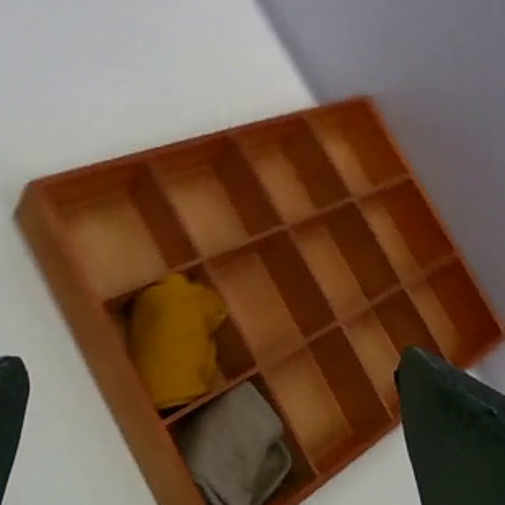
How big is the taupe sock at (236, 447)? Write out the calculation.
True size ≈ 7.2 cm
Opposite edges: (211, 401), (265, 500)
Size in the image = √((265 − 211)² + (500 − 401)²) = 113 px
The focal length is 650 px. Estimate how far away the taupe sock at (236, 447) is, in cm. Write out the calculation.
Distance = focal length × true size ÷ size in the image = 650 × 7.2 ÷ 113 = 41.4 cm
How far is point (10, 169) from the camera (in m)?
0.467
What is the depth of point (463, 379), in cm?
11.9
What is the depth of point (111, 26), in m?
0.568
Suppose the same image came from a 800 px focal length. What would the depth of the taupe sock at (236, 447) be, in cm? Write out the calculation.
Distance = focal length × true size ÷ size in the image = 800 × 7.2 ÷ 113 = 51.0 cm
